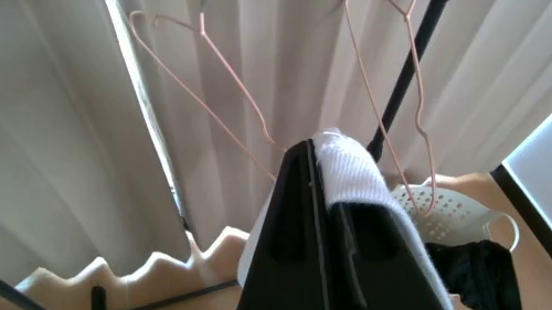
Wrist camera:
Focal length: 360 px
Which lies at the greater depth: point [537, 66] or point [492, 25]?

point [537, 66]

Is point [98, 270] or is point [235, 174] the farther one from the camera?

point [98, 270]

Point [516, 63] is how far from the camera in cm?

103.2 cm

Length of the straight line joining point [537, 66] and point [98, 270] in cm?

163.8 cm

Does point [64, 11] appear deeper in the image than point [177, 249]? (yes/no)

no

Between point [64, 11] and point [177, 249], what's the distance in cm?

93.4 cm

